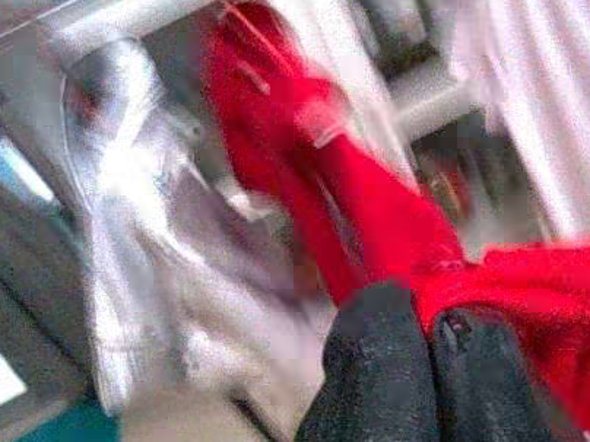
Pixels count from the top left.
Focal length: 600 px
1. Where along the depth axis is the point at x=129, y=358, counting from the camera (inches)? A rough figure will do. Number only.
21
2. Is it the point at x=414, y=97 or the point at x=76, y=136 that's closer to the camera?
point at x=76, y=136
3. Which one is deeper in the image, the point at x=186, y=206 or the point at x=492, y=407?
point at x=186, y=206
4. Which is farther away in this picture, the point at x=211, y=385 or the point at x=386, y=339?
point at x=211, y=385
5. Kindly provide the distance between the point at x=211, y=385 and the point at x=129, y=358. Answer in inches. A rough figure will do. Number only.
4
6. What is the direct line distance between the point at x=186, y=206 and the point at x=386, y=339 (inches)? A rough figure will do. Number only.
17
